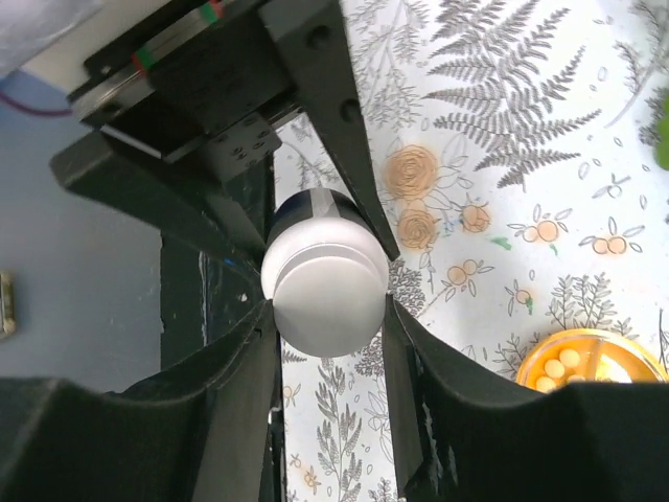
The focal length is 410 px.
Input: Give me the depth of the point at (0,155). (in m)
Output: 0.548 m or so.
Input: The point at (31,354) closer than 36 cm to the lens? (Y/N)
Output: N
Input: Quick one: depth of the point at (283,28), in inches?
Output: Approximately 4.5 in.
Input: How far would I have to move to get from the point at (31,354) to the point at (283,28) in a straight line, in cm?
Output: approx 52.1 cm
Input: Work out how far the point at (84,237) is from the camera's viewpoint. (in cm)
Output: Somewhere near 44.9 cm.
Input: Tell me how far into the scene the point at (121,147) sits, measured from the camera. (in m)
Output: Approximately 0.128 m.
